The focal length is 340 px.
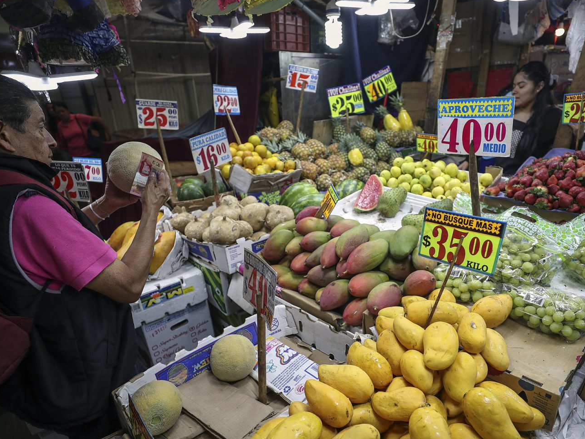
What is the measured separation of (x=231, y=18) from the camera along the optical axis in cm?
476

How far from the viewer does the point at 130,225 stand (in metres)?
2.62

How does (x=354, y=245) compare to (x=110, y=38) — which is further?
(x=110, y=38)

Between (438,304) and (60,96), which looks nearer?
(438,304)

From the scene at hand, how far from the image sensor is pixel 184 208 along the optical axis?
351 cm

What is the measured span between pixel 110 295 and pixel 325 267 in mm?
1252

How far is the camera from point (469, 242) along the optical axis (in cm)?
139

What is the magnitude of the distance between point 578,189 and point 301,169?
2.53 meters

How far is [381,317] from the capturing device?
1.48 meters

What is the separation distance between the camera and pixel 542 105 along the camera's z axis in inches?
186

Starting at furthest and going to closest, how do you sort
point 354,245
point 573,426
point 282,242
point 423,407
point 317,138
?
1. point 317,138
2. point 282,242
3. point 354,245
4. point 573,426
5. point 423,407

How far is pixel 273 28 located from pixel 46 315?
5.65m

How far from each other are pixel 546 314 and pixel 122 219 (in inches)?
184

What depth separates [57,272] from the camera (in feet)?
3.78

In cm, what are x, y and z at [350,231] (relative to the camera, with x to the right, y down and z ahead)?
(35, 7, 213)

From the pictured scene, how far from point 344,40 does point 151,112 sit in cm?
422

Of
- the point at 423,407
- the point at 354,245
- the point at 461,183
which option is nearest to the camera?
the point at 423,407

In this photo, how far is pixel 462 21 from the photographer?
619 cm

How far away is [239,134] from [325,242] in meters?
4.31

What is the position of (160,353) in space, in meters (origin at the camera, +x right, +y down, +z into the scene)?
(-1.02, 1.03, 2.56)

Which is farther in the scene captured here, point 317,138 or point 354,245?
point 317,138

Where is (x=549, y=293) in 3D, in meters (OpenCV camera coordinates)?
(1.10, 0.32, 1.53)

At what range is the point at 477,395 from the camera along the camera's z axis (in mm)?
1037
